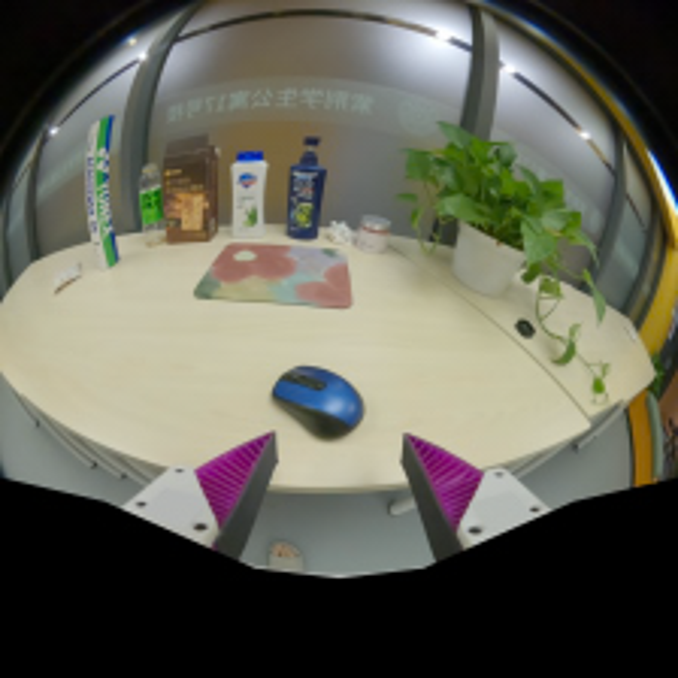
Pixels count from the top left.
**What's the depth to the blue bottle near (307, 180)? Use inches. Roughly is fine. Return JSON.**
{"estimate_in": 18}

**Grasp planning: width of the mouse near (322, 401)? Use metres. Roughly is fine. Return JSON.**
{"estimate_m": 0.06}

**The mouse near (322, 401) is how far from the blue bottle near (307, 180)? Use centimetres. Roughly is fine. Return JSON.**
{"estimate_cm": 45}

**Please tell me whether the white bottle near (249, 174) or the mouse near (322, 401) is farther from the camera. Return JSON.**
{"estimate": "white bottle"}

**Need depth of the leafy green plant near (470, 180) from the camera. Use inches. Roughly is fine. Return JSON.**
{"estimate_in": 15}

